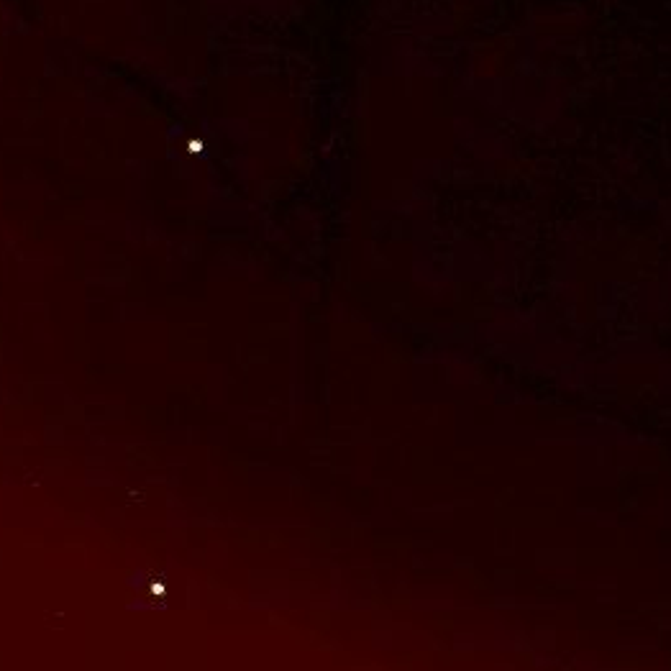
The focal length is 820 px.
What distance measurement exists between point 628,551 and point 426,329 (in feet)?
6.70

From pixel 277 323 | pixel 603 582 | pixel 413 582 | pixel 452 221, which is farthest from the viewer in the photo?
pixel 413 582

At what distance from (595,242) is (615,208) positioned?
21 cm

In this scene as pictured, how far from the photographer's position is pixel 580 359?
366cm

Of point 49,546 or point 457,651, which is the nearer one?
point 457,651

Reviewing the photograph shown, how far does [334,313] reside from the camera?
437 cm

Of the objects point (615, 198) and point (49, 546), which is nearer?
point (615, 198)

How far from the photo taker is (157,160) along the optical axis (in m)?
3.94

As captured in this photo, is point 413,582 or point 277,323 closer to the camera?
point 277,323

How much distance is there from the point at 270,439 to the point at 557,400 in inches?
110

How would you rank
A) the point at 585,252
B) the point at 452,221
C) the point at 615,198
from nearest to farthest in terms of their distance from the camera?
the point at 615,198 < the point at 585,252 < the point at 452,221

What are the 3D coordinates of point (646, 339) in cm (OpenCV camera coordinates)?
(134, 1, 336)

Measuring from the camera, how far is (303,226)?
391cm

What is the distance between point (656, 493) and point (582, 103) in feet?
8.13

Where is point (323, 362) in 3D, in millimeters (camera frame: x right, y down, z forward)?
(-30, 138, 4837)

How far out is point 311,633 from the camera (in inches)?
407

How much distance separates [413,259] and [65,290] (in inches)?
113

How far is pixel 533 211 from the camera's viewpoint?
3092mm

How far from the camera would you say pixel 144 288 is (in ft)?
16.8

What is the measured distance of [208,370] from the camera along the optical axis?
5735 mm

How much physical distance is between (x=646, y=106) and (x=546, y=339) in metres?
1.39

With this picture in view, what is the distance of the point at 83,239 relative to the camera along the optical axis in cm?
498

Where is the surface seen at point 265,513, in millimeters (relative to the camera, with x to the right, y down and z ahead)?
(-556, 1544, 7557)
